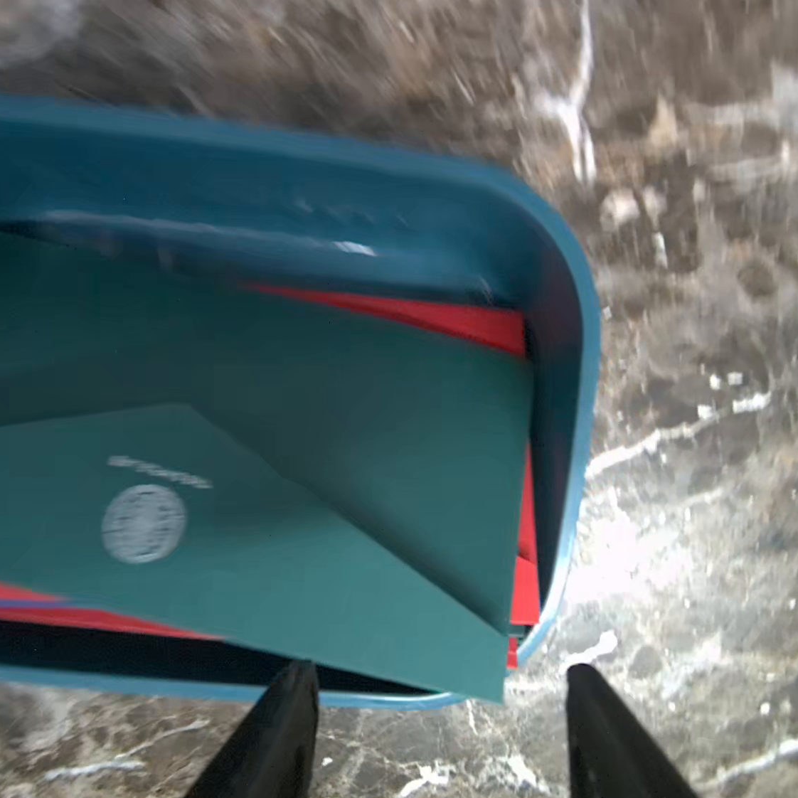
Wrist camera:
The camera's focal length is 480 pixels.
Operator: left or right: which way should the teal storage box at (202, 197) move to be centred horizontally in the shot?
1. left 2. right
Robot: 2
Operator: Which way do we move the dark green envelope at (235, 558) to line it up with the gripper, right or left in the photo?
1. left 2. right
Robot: 2
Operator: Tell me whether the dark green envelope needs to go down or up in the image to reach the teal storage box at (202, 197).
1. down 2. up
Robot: 2
